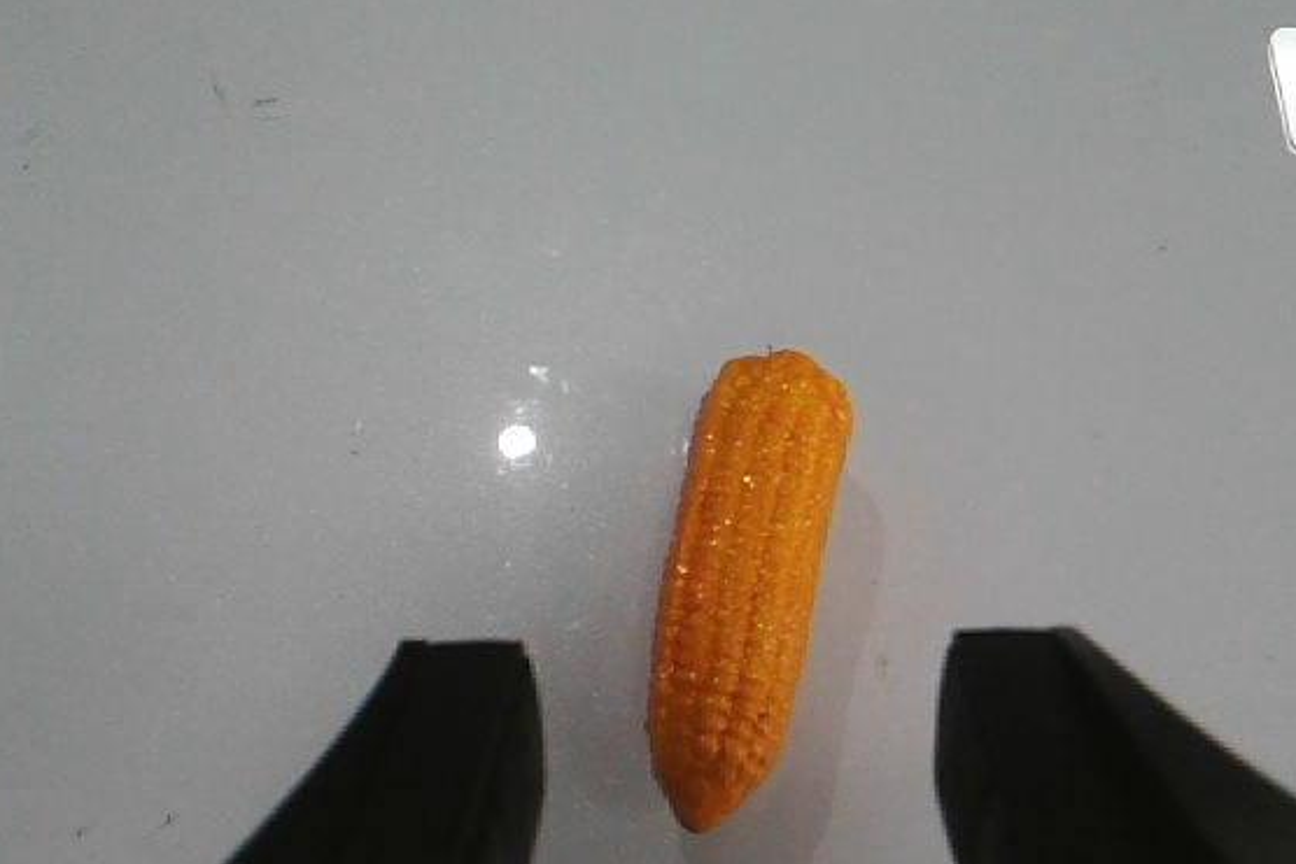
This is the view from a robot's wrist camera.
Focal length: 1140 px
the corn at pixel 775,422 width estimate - 4.1 centimetres
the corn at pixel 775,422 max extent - 13.5 centimetres
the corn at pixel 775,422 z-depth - 32.3 centimetres
